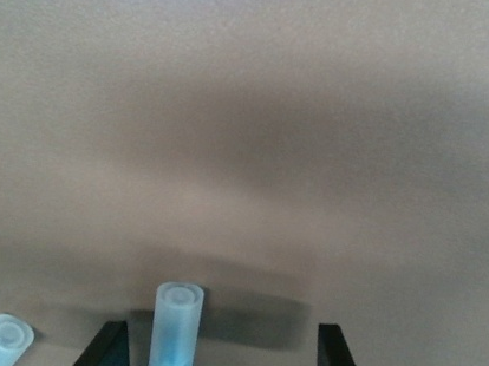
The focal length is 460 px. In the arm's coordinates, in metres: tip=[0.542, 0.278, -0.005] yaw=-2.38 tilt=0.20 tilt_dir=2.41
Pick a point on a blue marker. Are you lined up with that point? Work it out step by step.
Blue marker: pixel (178, 300)
Where the gripper would land: (226, 344)
Offset right in the image ≈ -0.015 m
Offset up in the image ≈ 0.024 m
Image right, in the arm's axes = (cos(yaw), sin(yaw)) = (cos(-2.38), sin(-2.38)) = (-0.724, -0.690)
Image up, in the arm's axes = (-sin(yaw), cos(yaw)) = (0.690, -0.724)
Move = offset right × image right + offset up × image up = -0.015 × (-0.724, -0.690) + 0.024 × (0.690, -0.724) = (0.027, -0.007) m
Target = tip + move = (0.542, 0.278) + (0.027, -0.007) = (0.569, 0.271) m
Distance to move = √(0.027² + (-0.007)²) = 0.028 m
Lined up (within 0.02 m)? 0.028 ≥ 0.02, so no
